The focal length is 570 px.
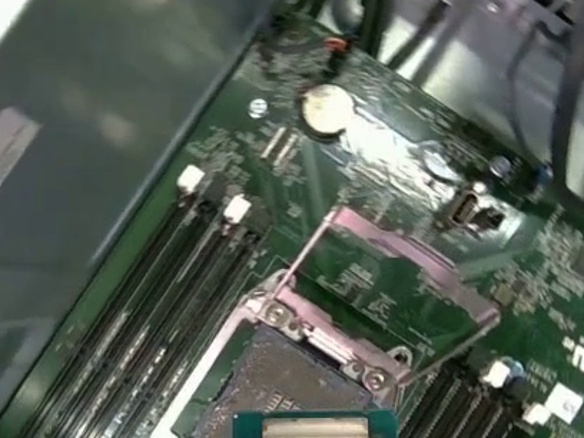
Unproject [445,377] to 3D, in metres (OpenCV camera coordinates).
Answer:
(0.061, 0.063, 0.221)

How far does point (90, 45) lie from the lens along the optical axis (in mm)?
126

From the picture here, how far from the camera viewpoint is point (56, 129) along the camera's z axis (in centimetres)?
13.3

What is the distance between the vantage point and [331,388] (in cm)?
21.8

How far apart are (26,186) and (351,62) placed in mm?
148

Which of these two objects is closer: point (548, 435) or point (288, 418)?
point (288, 418)

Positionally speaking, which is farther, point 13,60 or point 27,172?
point 27,172

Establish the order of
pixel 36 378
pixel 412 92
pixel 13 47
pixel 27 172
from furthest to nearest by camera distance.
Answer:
pixel 412 92, pixel 36 378, pixel 27 172, pixel 13 47

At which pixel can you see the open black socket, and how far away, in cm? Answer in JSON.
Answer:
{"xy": [288, 380], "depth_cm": 21.8}

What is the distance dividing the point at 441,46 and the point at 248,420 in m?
0.19

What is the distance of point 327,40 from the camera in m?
0.22

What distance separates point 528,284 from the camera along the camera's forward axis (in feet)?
0.76

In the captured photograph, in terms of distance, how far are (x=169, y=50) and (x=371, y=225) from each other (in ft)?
0.35

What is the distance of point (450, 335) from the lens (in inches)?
8.99

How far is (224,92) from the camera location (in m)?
0.23

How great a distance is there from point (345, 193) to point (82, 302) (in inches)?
4.48

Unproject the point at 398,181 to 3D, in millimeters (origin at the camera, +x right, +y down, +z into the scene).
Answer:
(44, -15, 235)

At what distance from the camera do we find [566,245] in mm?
236
